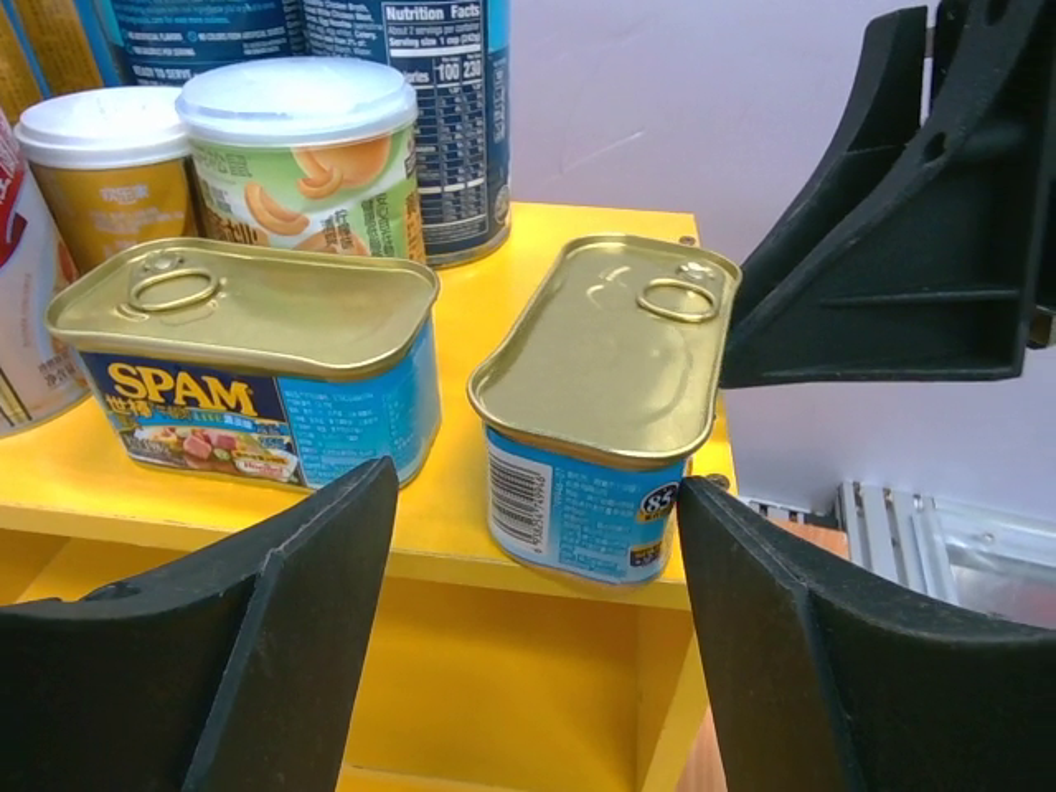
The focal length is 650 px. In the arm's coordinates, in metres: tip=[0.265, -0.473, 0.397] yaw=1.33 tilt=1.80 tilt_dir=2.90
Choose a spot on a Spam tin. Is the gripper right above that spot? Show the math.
Spam tin: at (261, 363)
Spot straight below the gripper: (535, 482)
Offset right in the picture ~ -0.067 m
Offset up in the picture ~ 0.022 m
Picture right, in the arm's axes = (cos(yaw), sin(yaw)) = (cos(1.33), sin(1.33)) = (0.238, 0.971)
Picture up, in the arm's axes = (-sin(yaw), cos(yaw)) = (-0.971, 0.238)
Move = offset right * picture right + offset up * picture up = -0.067 * (0.238, 0.971) + 0.022 * (-0.971, 0.238) = (-0.037, -0.060) m
Goal = tip + move = (0.265, -0.473) + (-0.037, -0.060) = (0.228, -0.533) m
Length of the move = sqrt((-0.037)**2 + (-0.060)**2) = 0.070 m
Lined up (within 0.02 m)? 0.070 >= 0.02, so no
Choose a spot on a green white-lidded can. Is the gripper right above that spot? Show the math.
Green white-lidded can: at (302, 141)
Spot straight below the gripper: (535, 482)
Offset right in the picture ~ -0.069 m
Offset up in the picture ~ 0.085 m
Picture right, in the arm's axes = (cos(yaw), sin(yaw)) = (cos(1.33), sin(1.33)) = (0.238, 0.971)
Picture up, in the arm's axes = (-sin(yaw), cos(yaw)) = (-0.971, 0.238)
Move = offset right * picture right + offset up * picture up = -0.069 * (0.238, 0.971) + 0.085 * (-0.971, 0.238) = (-0.099, -0.047) m
Goal = tip + move = (0.265, -0.473) + (-0.099, -0.047) = (0.166, -0.520) m
Length of the move = sqrt((-0.099)**2 + (-0.047)**2) = 0.110 m
Lined up (within 0.02 m)? 0.110 >= 0.02, so no
